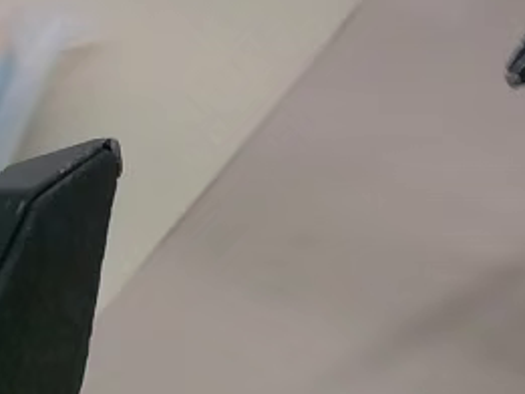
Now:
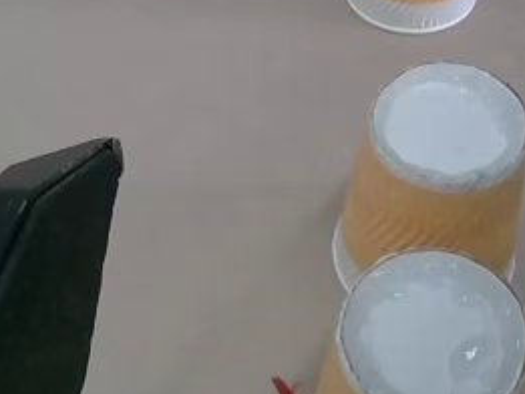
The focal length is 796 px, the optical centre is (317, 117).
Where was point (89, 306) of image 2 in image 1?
on the gripper
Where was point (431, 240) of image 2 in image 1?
out of view
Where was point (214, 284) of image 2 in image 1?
out of view
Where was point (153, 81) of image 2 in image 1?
out of view
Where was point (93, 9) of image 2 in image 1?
[284, 311]
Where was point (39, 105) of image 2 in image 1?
out of view
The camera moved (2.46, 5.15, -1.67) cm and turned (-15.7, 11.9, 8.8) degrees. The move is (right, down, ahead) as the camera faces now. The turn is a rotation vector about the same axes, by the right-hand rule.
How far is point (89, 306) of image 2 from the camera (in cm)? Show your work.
Match in image 1: it moves with the camera, so can't triangulate
Depth ≈ 8.9 cm
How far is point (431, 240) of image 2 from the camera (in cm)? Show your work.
Match in image 1: out of view, so can't triangulate
Depth ≈ 25.8 cm
